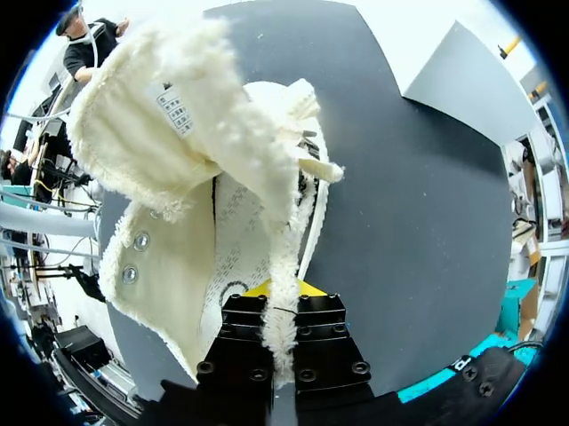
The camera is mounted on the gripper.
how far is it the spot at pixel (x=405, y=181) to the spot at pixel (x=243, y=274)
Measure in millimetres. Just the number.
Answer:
173
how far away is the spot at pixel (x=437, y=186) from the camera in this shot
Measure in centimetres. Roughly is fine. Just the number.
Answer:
16
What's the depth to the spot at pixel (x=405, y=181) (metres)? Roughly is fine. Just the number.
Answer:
0.16
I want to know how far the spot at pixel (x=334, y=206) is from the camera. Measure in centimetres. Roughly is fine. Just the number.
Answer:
16
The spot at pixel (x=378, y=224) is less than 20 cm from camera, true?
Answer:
yep
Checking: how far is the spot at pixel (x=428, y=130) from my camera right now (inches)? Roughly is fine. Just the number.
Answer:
6
